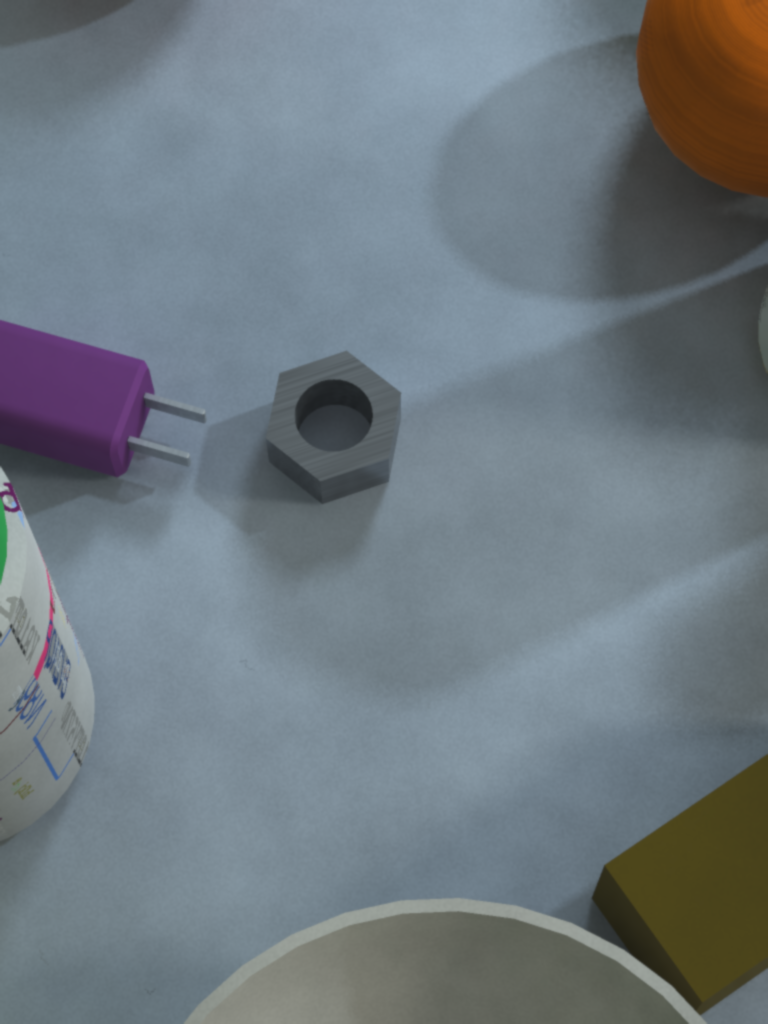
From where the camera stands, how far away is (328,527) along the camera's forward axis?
621 millimetres

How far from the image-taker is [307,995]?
0.551 m

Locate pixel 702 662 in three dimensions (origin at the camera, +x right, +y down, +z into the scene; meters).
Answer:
(0.081, 0.038, 0.608)

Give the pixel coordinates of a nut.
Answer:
(326, 390)

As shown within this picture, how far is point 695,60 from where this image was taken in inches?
23.76

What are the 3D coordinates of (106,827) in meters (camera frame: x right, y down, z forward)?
(-0.069, 0.079, 0.594)

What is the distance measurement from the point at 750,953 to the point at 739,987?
0.123ft

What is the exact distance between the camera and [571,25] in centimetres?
67.3

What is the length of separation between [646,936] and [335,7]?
0.281m

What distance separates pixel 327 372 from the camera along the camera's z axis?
61.8cm

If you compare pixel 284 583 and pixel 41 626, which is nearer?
pixel 41 626

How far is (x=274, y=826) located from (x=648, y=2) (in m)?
0.236

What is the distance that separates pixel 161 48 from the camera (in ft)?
2.202

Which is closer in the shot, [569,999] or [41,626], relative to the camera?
[41,626]

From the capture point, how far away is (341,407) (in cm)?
63.3

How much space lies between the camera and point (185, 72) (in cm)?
66.8

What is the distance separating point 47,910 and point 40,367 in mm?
138

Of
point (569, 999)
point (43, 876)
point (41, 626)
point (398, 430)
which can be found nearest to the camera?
point (41, 626)
